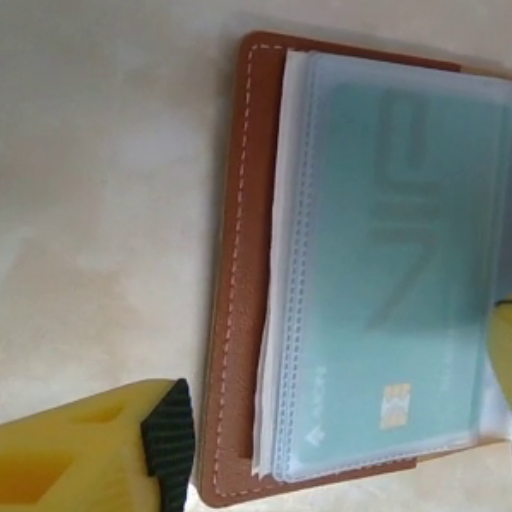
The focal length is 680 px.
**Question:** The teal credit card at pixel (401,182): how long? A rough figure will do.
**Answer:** 92 mm

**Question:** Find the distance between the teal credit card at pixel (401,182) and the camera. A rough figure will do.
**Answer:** 158 mm

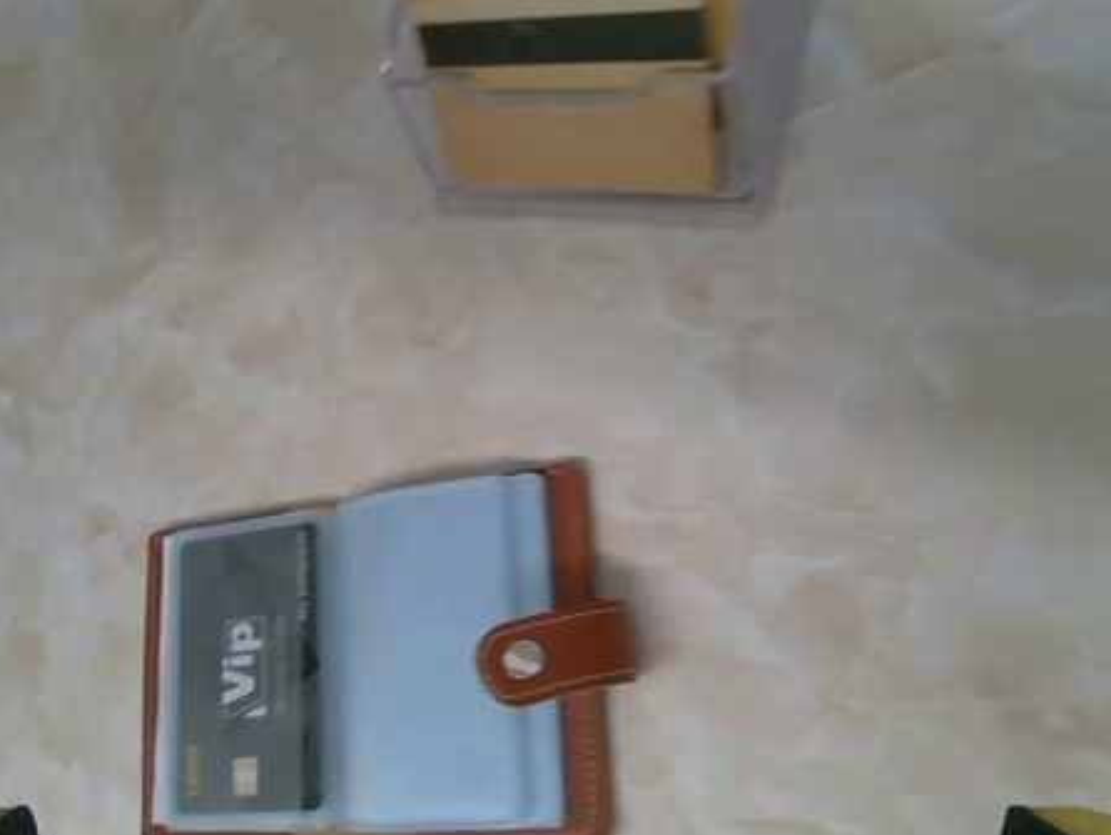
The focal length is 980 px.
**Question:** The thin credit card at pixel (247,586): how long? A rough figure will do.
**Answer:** 85 mm

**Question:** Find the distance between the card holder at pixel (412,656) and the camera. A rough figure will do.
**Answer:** 277 mm

